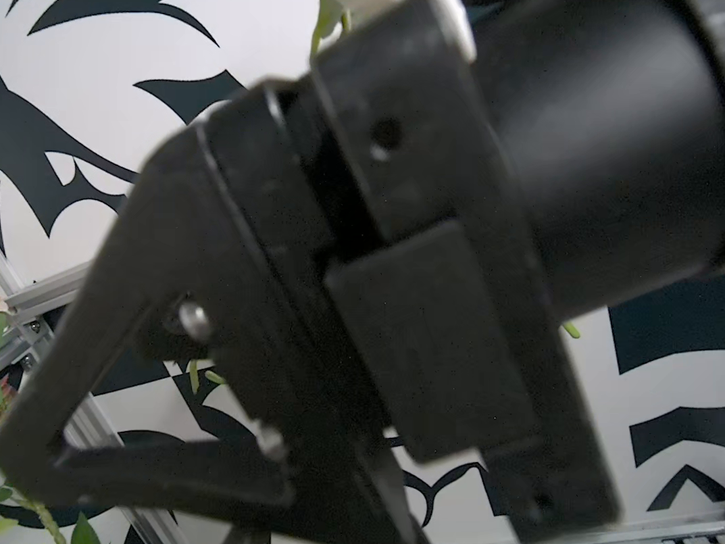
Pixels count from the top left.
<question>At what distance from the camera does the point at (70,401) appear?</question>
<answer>About 82 millimeters</answer>
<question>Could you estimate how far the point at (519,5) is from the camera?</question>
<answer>About 82 millimeters</answer>
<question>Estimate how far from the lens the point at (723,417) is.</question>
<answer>About 522 millimeters</answer>
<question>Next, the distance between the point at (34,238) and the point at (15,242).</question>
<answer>About 27 millimeters</answer>
